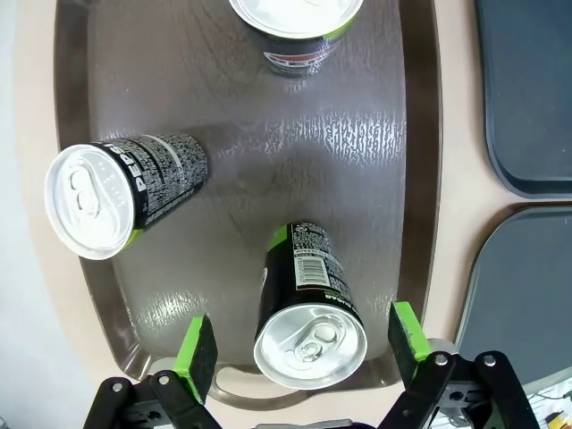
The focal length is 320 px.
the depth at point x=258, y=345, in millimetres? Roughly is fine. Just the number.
138
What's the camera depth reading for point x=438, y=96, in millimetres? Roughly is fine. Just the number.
192
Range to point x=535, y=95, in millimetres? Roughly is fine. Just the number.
205
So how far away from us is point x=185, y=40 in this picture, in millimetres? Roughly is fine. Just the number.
198
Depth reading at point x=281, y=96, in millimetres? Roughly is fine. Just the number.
213
